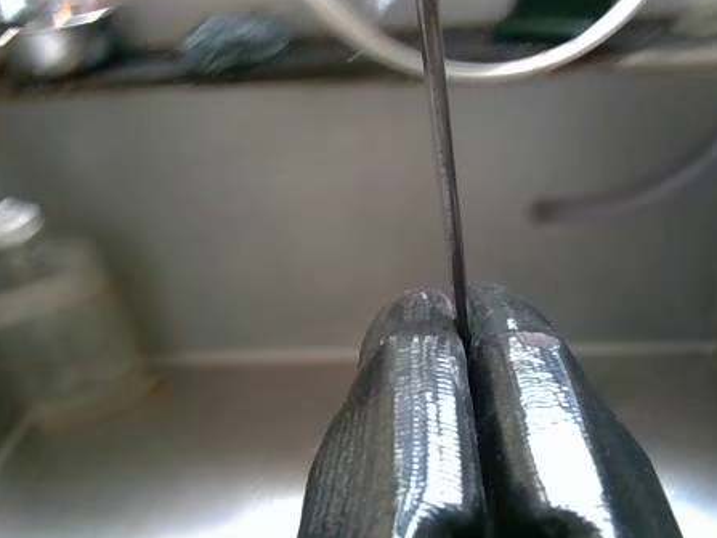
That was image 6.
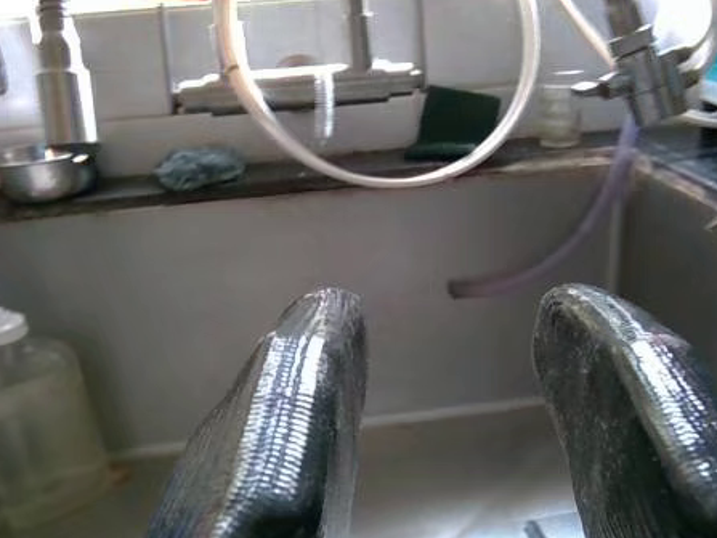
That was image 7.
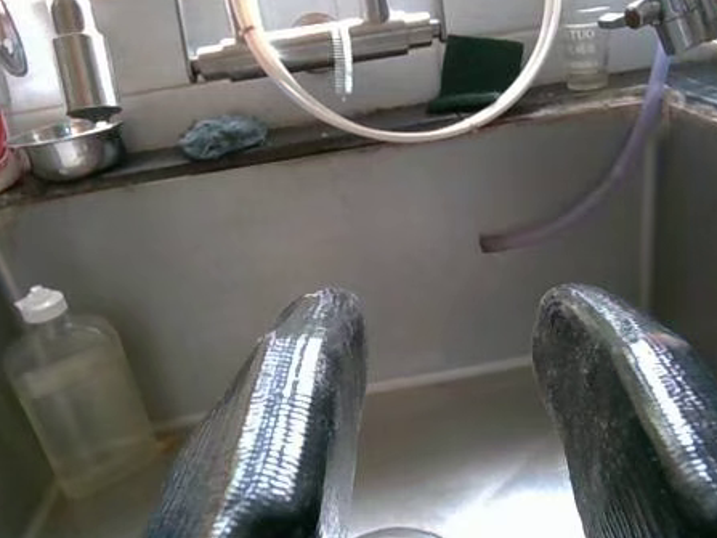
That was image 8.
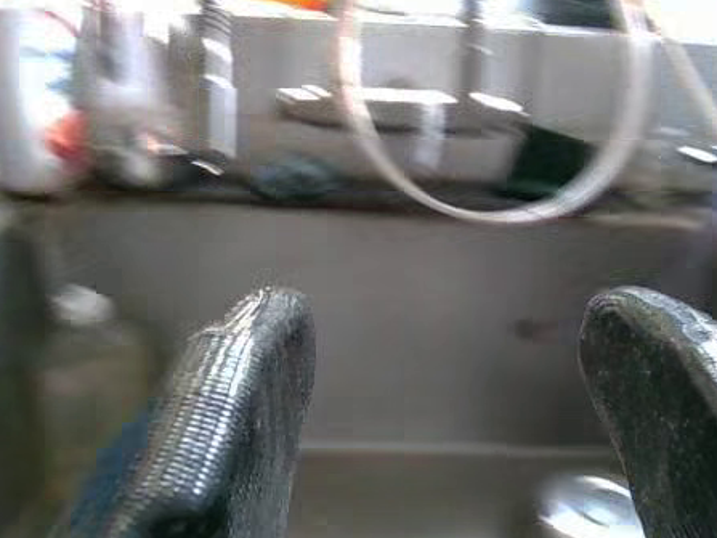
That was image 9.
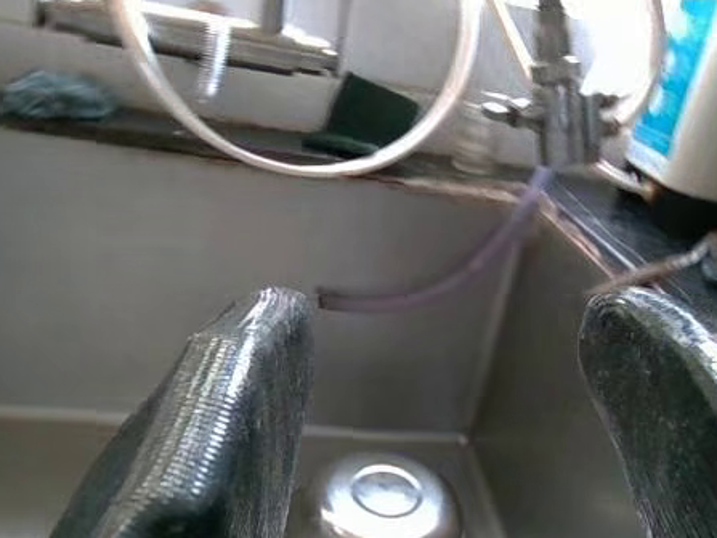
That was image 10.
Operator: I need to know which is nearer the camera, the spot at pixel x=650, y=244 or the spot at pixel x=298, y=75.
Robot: The spot at pixel x=650, y=244 is closer.
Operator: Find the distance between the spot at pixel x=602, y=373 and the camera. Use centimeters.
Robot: Its depth is about 9.6 centimeters.
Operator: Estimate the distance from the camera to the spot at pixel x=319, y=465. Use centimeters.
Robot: Around 49.5 centimeters.
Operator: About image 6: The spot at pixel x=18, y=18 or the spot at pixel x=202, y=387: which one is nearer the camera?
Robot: The closer one is the spot at pixel x=18, y=18.
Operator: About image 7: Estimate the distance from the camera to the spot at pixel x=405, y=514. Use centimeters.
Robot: Maybe 47.3 centimeters.
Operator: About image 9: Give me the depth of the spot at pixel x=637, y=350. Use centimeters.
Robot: 8.1 centimeters.
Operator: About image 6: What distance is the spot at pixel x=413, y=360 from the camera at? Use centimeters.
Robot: About 6.9 centimeters from the camera.
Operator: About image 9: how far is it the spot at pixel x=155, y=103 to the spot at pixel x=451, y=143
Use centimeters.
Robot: Just about 23.6 centimeters.
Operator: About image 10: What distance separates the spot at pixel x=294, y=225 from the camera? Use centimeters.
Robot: About 46.2 centimeters.
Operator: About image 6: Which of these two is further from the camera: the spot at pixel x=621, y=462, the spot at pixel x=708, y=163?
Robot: My answer is the spot at pixel x=708, y=163.
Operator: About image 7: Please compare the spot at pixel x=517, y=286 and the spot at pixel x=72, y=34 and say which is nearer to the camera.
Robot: The spot at pixel x=72, y=34 is in front.
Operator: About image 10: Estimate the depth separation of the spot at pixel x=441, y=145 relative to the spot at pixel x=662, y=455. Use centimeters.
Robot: 41.2 centimeters farther.
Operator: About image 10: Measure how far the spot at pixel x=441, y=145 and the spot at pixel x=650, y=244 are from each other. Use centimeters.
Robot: I get 17.7 centimeters.
